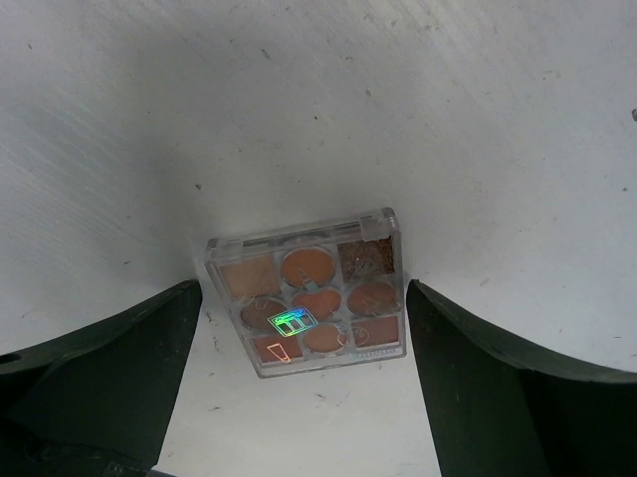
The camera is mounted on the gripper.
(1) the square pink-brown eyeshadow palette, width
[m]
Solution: 0.068
